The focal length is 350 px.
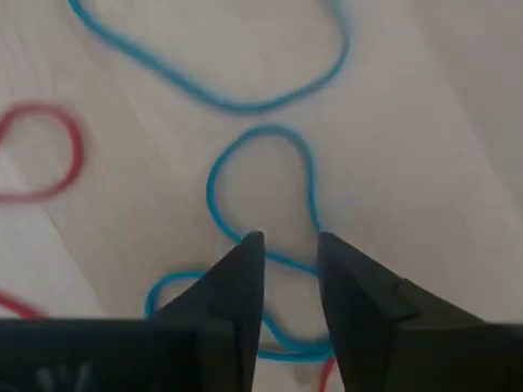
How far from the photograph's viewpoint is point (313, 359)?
122mm

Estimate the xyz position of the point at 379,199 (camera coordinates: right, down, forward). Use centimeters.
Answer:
(3.9, 0.1, 11.8)

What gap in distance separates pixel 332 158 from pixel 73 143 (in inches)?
3.48

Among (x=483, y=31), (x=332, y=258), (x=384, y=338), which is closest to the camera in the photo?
(x=384, y=338)

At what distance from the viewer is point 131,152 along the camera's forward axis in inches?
4.71

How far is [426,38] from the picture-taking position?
11.4 centimetres

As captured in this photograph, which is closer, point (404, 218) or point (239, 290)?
point (239, 290)

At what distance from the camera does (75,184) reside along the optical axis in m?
0.121

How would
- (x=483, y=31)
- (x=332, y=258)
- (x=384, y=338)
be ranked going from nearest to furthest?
(x=384, y=338)
(x=332, y=258)
(x=483, y=31)

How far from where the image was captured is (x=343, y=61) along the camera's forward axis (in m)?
0.116

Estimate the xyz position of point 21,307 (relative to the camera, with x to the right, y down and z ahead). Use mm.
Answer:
(-86, 40, 124)

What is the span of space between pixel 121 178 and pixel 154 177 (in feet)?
0.037

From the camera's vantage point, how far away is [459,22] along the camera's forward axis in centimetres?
11.4

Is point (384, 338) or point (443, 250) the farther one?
point (443, 250)

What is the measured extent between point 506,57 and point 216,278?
11.5 centimetres

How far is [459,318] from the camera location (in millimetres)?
59

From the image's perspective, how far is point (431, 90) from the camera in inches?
4.54

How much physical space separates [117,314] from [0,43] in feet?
0.332

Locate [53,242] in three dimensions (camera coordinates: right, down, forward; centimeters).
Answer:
(-7.3, 1.6, 12.2)

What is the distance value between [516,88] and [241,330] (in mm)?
118

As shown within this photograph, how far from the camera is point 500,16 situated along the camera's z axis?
0.113 metres

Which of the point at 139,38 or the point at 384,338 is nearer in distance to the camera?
the point at 384,338

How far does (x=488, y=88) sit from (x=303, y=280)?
0.287 ft
